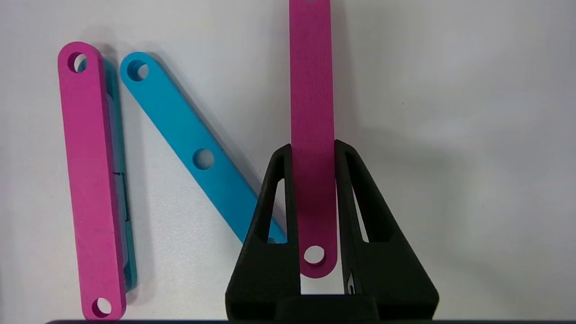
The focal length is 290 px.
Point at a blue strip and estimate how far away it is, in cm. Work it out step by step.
Location: (188, 143)
Endpoints: (177, 154), (210, 129)
Apparent size = sqrt((210 - 177)**2 + (154 - 129)**2) = 41 px
Real size ~ 1.9 cm
Distance from the camera = focal length * real size / apparent size = 290 * 1.9 / 41 = 13.4 cm
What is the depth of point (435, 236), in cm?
13.2
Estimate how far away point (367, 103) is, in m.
0.133
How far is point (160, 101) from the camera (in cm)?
13.5
